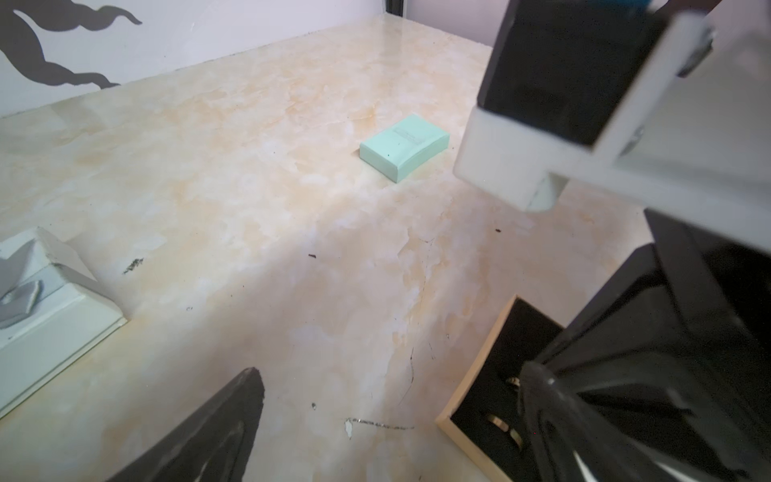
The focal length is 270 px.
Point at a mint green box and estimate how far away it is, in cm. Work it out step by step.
Position in the image: (413, 141)
Edges: (391, 127), (418, 166)
Span in pixels = sqrt((418 - 391)^2 + (166 - 127)^2) = 47 px
Actual span: about 5.0 cm
Depth = focal length * actual span / span in pixels = 270 * 5.0 / 47 = 28.7 cm
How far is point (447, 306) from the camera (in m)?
0.181
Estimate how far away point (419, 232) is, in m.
0.219
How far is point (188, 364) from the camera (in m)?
0.151
